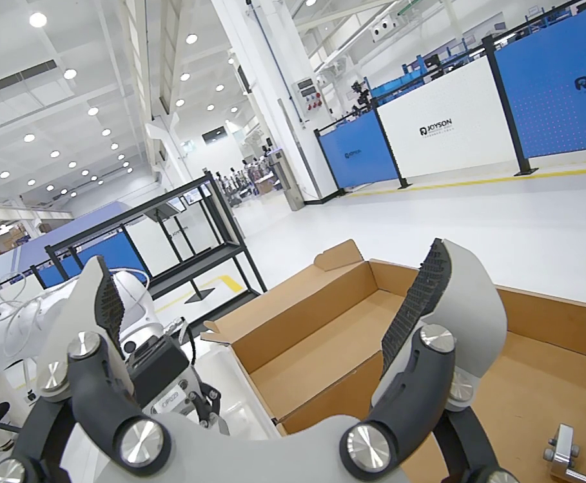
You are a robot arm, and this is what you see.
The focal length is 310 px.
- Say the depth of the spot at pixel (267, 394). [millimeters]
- 475 millimeters
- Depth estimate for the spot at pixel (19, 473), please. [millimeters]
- 58 millimeters
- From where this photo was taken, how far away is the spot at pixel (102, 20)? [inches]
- 147 inches
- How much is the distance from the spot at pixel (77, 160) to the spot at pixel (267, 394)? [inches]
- 261 inches
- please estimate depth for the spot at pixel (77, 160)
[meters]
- 5.46 meters
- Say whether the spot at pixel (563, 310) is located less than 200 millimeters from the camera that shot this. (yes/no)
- no
